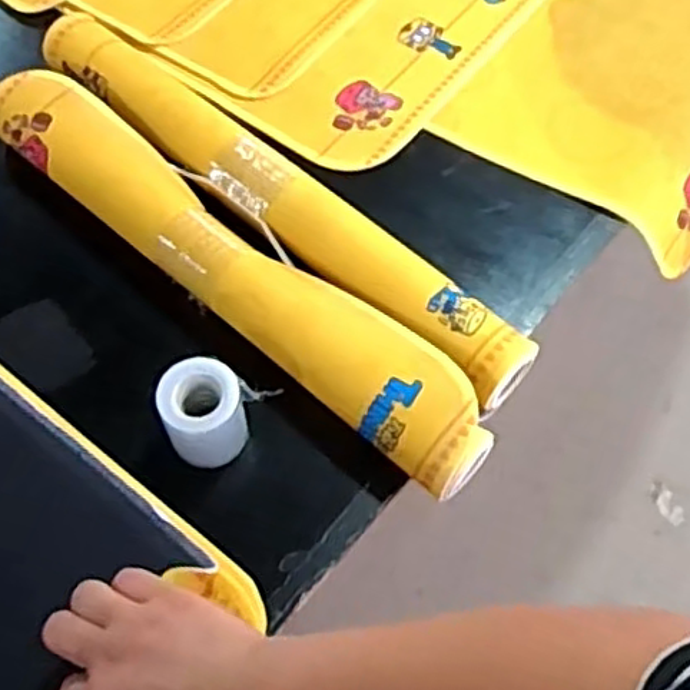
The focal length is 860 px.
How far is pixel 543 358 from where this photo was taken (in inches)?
62.47

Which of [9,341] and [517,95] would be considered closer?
[9,341]

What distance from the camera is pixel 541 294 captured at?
69.8 centimetres

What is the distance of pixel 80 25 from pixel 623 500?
48.21 inches

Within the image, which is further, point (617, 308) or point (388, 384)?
point (617, 308)

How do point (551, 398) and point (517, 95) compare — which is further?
point (551, 398)

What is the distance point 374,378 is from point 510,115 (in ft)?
1.04

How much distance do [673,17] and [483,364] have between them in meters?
0.47

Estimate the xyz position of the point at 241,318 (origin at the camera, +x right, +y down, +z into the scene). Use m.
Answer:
(-0.075, -0.019, 0.618)

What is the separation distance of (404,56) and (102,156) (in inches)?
11.94

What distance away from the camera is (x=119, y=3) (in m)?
0.84

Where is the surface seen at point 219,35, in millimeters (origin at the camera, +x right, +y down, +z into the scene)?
(-122, -302, 831)

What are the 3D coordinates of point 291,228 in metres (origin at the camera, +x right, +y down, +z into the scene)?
(-0.042, -0.092, 0.673)

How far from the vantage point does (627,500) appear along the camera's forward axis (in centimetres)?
155.2

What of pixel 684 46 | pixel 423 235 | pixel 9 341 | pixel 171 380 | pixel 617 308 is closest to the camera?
pixel 171 380

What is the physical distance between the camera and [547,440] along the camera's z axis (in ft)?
5.19

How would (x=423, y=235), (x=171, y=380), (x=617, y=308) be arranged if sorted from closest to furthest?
(x=171, y=380) → (x=423, y=235) → (x=617, y=308)

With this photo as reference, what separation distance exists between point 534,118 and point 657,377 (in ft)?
3.11

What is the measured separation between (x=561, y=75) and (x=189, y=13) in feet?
1.19

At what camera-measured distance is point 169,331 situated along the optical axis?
2.193ft

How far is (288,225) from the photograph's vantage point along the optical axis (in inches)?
26.54

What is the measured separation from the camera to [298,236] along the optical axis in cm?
67.2

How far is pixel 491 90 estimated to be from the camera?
0.78 meters
